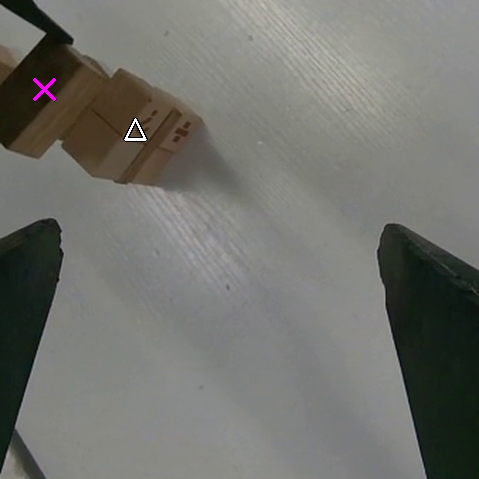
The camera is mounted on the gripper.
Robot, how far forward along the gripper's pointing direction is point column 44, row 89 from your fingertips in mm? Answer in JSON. {"value_mm": 129}
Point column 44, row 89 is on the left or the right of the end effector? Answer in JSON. {"value": "left"}
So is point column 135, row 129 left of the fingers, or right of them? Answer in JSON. {"value": "left"}
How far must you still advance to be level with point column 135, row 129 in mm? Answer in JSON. {"value_mm": 142}
